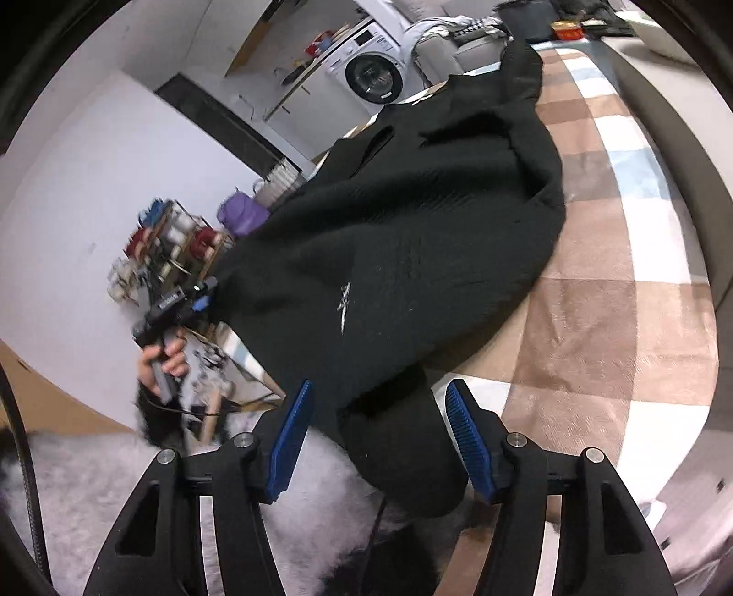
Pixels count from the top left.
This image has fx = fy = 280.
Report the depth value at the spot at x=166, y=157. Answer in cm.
Approximately 154.6 cm

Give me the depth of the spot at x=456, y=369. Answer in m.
Approximately 0.151 m

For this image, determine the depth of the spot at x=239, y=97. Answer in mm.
Approximately 2495 mm

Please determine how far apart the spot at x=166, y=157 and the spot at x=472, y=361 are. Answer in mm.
Approximately 2621 mm

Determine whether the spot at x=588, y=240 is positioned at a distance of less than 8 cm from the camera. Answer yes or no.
No

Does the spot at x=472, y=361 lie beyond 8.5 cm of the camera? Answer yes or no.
Yes

